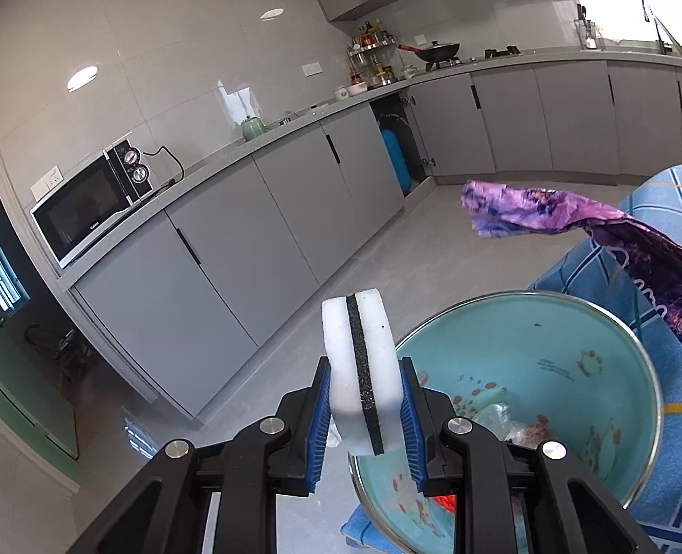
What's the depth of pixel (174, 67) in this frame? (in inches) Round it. 50 in
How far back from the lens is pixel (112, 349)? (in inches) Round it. 46 in
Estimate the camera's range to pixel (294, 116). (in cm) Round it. 170 cm
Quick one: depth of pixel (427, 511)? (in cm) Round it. 25 cm
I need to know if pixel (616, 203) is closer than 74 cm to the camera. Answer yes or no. no
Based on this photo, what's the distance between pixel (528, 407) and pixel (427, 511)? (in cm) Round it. 16 cm
